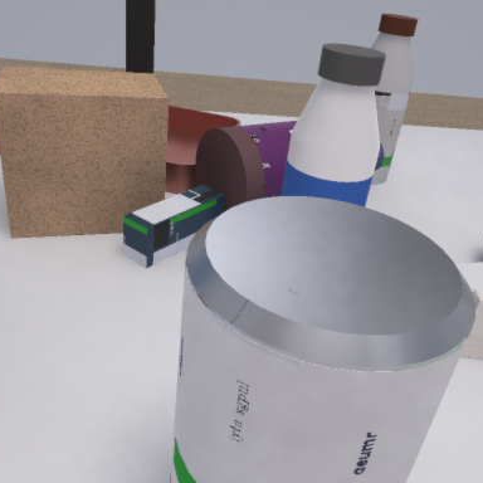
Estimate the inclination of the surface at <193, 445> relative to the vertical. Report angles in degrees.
0 degrees
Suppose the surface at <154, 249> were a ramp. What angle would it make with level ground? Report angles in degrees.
90 degrees
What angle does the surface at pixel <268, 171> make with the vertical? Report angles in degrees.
26 degrees
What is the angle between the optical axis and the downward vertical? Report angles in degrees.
60 degrees
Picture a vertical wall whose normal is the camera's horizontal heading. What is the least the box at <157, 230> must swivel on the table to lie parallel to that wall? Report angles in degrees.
52 degrees
